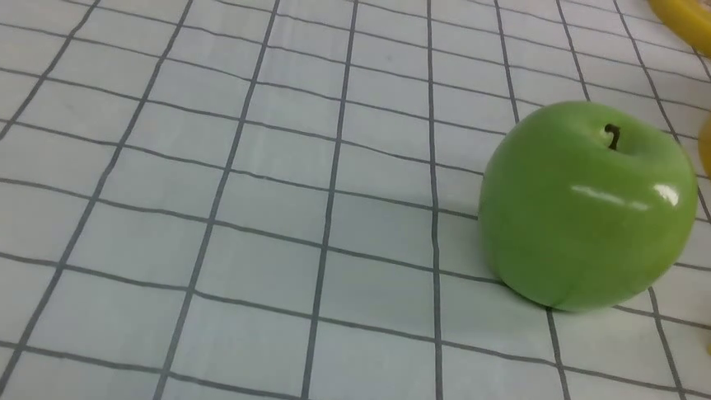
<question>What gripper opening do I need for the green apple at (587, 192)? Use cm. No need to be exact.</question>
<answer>8 cm</answer>
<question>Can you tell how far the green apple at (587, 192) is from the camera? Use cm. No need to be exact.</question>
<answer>26 cm</answer>
